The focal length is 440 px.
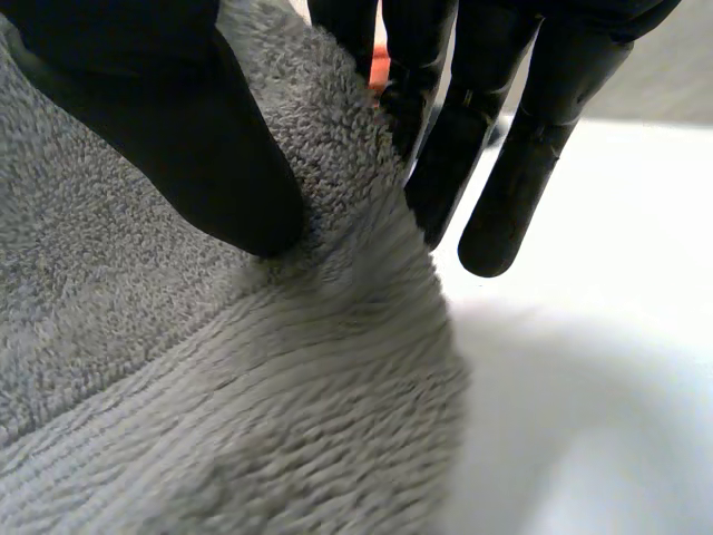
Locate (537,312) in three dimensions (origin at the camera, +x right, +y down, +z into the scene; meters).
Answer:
(0.082, 0.022, 0.194)

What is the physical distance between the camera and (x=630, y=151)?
1.385 ft

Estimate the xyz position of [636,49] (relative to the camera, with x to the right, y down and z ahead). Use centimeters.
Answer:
(35.5, -26.8, 54.3)

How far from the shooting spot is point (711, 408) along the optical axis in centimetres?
13.8

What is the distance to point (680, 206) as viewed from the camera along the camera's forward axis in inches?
11.11

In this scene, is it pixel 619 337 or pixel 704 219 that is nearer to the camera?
pixel 619 337

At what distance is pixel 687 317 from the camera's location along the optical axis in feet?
0.59

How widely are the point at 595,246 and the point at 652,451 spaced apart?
0.14 metres

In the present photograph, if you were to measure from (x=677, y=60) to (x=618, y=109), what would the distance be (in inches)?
3.28

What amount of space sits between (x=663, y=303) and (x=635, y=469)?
0.308 feet

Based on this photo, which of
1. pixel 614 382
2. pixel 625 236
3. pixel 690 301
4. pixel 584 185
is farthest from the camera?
pixel 584 185

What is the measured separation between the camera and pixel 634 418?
139 mm

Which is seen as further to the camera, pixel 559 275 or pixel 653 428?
pixel 559 275

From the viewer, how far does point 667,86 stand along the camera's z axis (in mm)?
526

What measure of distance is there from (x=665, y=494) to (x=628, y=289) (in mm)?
108

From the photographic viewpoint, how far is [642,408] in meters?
0.14

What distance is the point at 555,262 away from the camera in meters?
0.23

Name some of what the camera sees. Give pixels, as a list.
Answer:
- towel [223,390]
